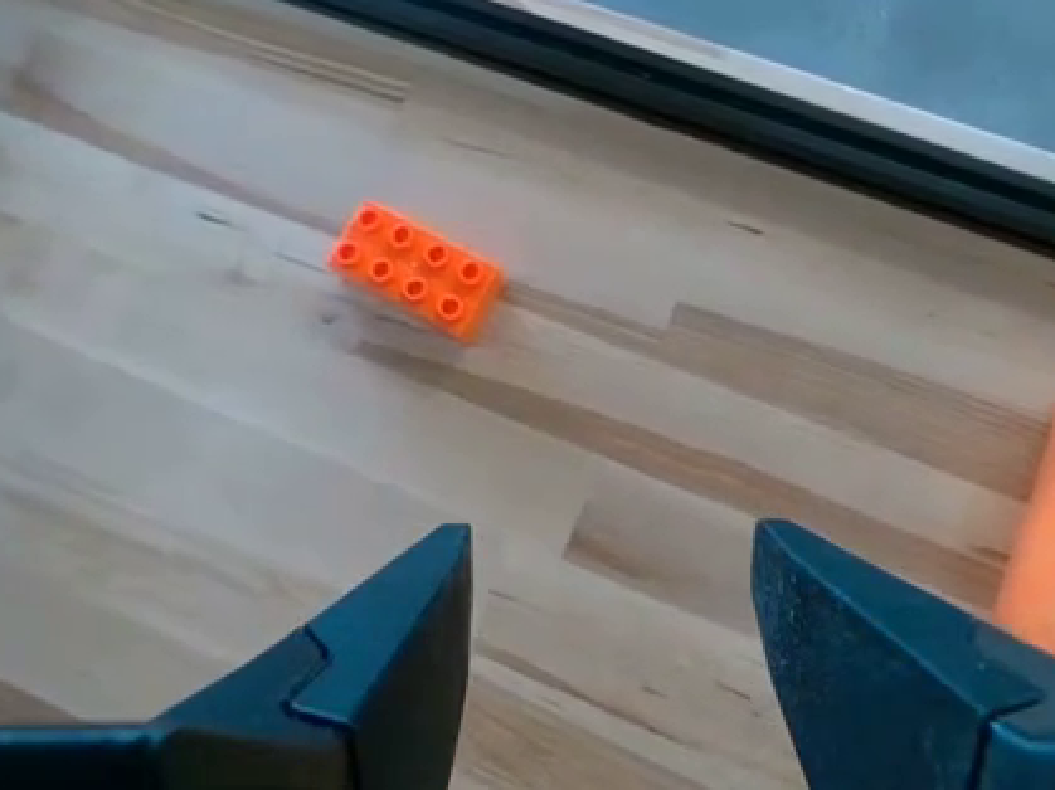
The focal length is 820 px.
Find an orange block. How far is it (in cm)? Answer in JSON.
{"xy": [396, 260], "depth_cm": 32.6}
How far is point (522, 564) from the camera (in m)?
0.321
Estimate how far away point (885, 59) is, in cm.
127.4
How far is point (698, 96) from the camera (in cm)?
34.0
